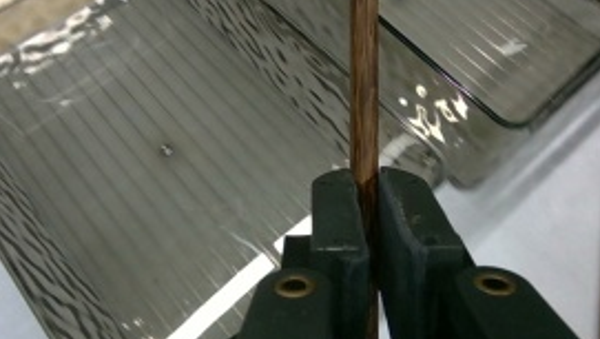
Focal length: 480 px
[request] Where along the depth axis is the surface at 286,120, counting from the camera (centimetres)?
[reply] Around 28.7cm.
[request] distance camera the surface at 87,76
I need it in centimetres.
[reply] Around 30.9cm.
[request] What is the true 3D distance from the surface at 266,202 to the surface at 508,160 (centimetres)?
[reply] Around 14.0cm.
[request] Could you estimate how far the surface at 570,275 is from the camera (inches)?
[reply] Around 9.5in.
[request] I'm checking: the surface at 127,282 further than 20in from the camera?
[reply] Nope.
